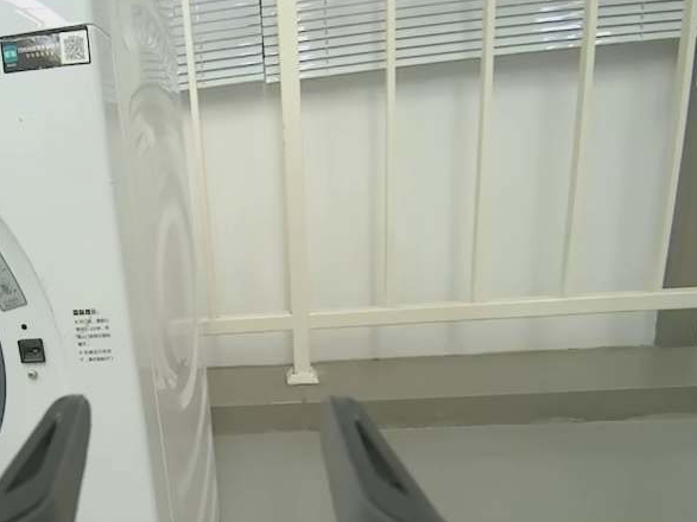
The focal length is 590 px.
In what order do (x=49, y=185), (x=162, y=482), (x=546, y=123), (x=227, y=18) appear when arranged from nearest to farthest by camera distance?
(x=49, y=185)
(x=162, y=482)
(x=227, y=18)
(x=546, y=123)

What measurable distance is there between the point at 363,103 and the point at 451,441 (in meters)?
0.716

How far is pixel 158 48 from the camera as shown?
62.5 cm

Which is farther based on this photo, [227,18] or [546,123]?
[546,123]

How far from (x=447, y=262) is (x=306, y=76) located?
0.513 meters

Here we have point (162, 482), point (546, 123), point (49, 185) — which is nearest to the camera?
point (49, 185)

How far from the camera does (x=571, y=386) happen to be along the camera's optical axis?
1.367m

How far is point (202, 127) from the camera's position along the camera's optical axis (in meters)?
1.209

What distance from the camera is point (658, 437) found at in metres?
1.221

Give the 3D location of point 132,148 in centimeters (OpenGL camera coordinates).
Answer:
(-17.8, 9.7, -46.7)

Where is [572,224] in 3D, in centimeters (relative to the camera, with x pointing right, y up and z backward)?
(45.9, 7.3, -140.9)

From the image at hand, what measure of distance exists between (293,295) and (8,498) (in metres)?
1.197

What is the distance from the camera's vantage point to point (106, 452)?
442mm

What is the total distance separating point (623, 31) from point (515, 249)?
1.559ft

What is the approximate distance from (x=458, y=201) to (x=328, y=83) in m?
0.382

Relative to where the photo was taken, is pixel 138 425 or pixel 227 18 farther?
pixel 227 18

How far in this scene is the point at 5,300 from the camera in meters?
0.426

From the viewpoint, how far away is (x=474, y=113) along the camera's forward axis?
1353 mm

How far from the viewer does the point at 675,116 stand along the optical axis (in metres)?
1.402

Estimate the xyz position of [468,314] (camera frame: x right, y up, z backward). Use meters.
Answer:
(0.247, -0.119, -1.359)

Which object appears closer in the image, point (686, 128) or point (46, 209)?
point (46, 209)

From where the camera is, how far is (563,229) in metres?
1.444

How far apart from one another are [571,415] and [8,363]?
1.193 m
